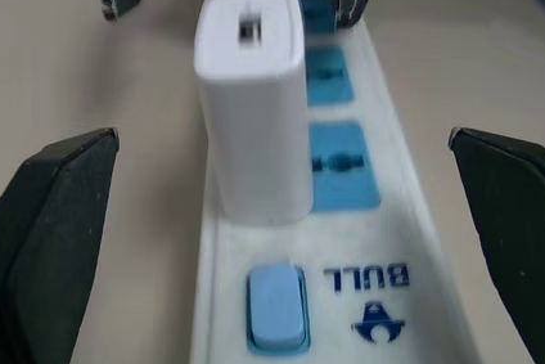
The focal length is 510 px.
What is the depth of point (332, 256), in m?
0.114
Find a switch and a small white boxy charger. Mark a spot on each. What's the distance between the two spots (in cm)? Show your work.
Switch: pixel (276, 295), depth ≈ 10.6 cm
Small white boxy charger: pixel (251, 75), depth ≈ 9.8 cm
Difference across the image ≈ 4.6 cm
Depth difference = 10.6 - 9.8 = 0.8 cm
Distance = √(difference across the image² + depth difference²) = √(4.6² + 0.8²) = 4.7 cm
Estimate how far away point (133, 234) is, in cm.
16.4
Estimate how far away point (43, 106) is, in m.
0.225
